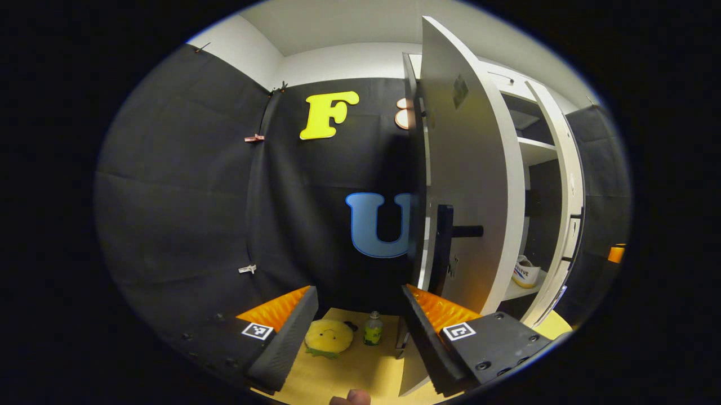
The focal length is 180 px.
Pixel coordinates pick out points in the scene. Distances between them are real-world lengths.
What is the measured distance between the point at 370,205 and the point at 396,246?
241 millimetres

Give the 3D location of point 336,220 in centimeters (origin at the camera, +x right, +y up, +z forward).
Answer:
(-10.6, -8.5, 79.7)

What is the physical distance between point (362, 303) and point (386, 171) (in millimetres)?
745

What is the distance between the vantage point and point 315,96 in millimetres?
808

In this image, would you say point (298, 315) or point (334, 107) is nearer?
point (298, 315)

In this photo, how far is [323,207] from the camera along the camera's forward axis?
79.7 centimetres

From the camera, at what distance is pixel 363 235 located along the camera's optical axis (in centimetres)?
79.3

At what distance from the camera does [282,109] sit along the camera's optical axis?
801 millimetres

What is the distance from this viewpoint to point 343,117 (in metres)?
0.797

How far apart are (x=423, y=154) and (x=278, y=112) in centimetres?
87.1

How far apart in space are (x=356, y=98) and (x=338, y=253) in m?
0.895

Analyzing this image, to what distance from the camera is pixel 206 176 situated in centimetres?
49.7

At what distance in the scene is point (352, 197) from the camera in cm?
79.5

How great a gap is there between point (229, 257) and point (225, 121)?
2.215ft

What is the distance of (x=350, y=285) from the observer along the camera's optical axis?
31.21 inches

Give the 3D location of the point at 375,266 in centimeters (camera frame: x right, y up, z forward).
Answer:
(7.3, -32.7, 78.6)

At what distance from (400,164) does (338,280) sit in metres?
0.680

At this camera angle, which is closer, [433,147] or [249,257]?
[433,147]

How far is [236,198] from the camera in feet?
2.177

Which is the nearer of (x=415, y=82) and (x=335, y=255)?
(x=415, y=82)

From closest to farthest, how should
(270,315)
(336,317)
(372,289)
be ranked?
1. (270,315)
2. (336,317)
3. (372,289)

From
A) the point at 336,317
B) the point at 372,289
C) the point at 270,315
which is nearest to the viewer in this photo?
the point at 270,315

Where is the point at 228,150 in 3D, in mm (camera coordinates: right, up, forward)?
(-574, 266, 597)
